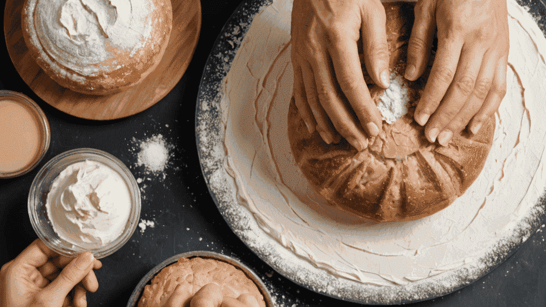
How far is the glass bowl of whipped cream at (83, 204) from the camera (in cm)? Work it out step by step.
Endpoints: (27, 203), (140, 203)
Actual size ≈ 11.4 cm
Size in the image = 140 − 27 = 113 px
Focal length ≈ 980 px
Distance = focal length × actual size ÷ size in the image = 980 × 11.4 ÷ 113 = 98.9 cm
